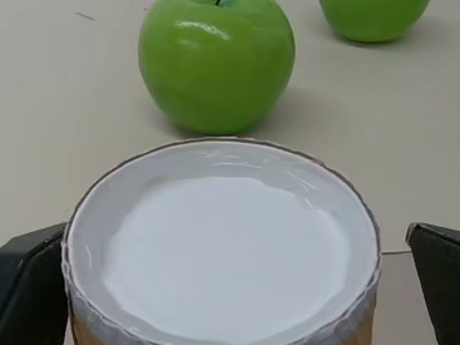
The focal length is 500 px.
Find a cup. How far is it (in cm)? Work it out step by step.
Location: (221, 260)
Endpoints: (72, 321), (371, 321)
Apparent span = 371 - 72 = 299 px
Actual span ≈ 4.7 cm
Distance = focal length · actual span / apparent span = 500 · 4.7 / 299 = 7.9 cm
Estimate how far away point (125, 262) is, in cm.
7.9
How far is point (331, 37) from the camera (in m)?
0.356
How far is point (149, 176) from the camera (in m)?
0.096
